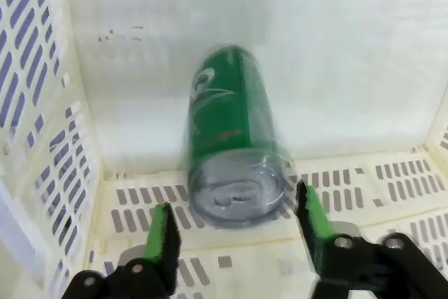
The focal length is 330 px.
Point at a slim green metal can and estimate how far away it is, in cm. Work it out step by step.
Position in the image: (227, 118)
Opposite edges: (188, 146), (272, 125)
Size in pixels = √((272 - 188)² + (146 - 125)²) = 87 px
Physical size ≈ 4.5 cm
Distance from the camera = focal length · physical size / size in pixels = 330 · 4.5 / 87 = 17.1 cm
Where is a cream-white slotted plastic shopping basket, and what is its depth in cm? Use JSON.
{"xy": [294, 18], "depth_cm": 24.2}
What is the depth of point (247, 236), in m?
0.256
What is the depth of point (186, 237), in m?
0.255
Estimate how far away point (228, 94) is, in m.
0.184
